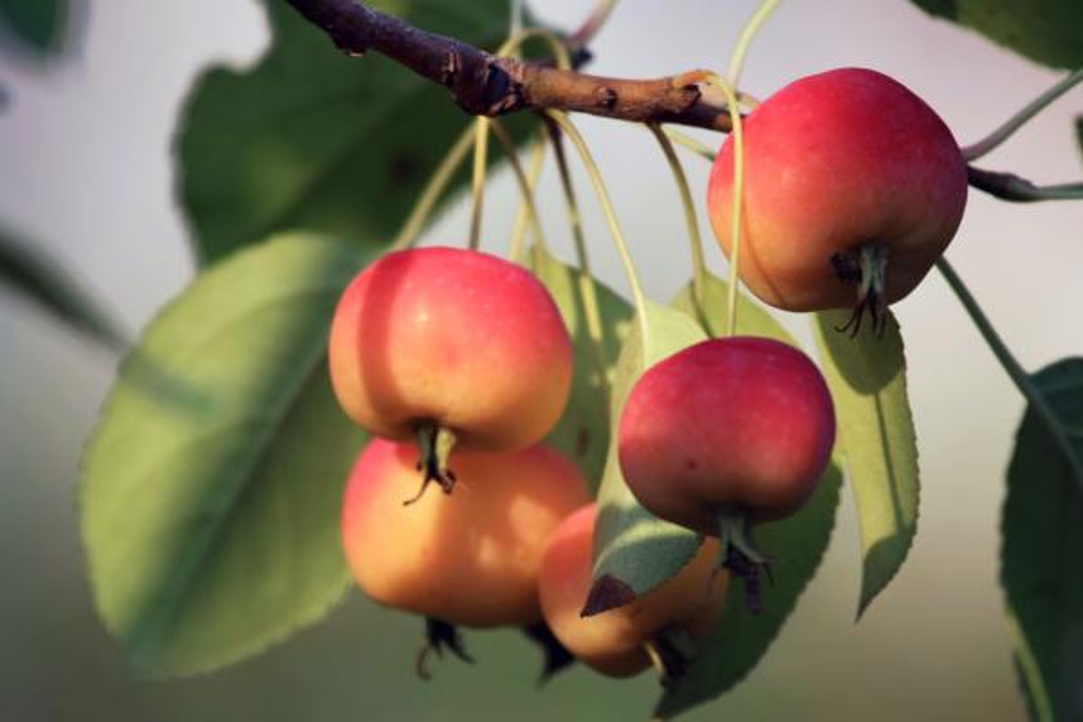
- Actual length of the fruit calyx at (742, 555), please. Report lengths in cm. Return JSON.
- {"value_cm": 1.1}
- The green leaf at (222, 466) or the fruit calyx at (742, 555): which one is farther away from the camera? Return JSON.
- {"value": "green leaf"}
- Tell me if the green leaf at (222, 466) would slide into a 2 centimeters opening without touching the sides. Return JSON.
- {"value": false}
